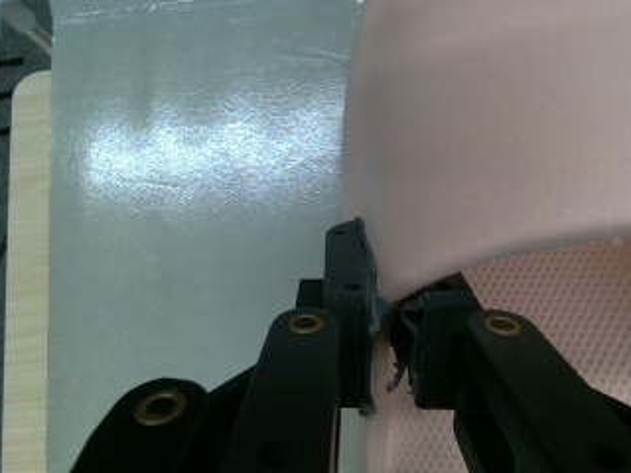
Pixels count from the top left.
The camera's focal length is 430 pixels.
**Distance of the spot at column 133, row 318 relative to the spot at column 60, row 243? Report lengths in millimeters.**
about 44 millimeters

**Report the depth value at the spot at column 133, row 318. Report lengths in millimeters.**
about 175 millimeters

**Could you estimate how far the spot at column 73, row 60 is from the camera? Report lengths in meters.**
about 0.192 meters

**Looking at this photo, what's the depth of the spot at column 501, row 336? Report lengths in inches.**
about 2.7 inches

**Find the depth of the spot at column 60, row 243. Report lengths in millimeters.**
about 182 millimeters

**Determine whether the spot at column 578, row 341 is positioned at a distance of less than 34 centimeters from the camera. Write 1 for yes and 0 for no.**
1

